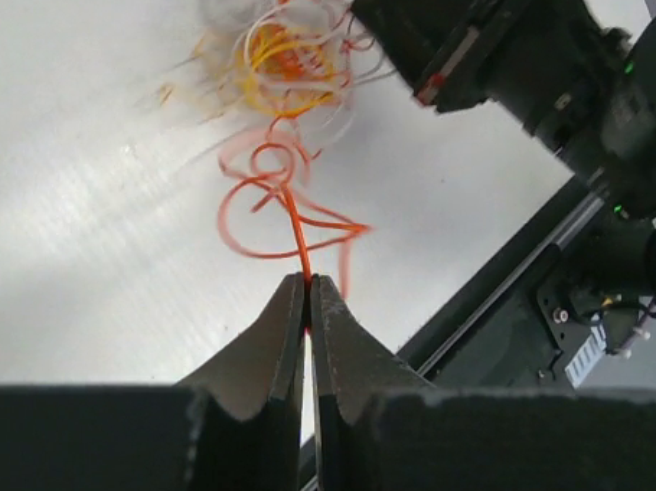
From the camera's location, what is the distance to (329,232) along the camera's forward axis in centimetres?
40.2

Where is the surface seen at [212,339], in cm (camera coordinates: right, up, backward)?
(-7.2, -5.8, -35.5)

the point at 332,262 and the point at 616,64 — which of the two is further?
the point at 332,262

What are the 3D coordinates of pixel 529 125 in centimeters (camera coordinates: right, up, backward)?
(10.3, 6.1, -28.7)

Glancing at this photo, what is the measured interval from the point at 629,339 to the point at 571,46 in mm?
422

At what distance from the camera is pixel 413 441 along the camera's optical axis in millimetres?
32

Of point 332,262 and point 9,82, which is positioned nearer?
point 9,82

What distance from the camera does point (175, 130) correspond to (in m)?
0.341

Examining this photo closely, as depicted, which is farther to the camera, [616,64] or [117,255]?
[117,255]

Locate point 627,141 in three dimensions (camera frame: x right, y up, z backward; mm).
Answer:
(121, 42, -229)

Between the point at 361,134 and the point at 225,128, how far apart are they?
4.23 inches

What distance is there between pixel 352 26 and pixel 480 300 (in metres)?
0.248

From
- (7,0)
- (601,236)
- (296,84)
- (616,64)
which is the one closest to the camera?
(616,64)

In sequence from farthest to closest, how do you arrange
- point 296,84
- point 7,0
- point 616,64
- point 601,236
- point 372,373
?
point 601,236
point 296,84
point 7,0
point 616,64
point 372,373

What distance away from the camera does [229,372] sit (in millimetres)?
83

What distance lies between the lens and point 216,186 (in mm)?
356

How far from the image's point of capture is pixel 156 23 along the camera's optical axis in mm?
333

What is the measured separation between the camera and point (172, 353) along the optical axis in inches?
13.44

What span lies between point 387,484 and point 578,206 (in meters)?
0.582

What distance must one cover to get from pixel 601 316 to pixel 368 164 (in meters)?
0.310

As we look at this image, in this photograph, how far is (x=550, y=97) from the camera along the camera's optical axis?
27.3 cm

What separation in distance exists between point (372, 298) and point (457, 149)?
0.148 meters

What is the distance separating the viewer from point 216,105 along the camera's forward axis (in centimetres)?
35.6
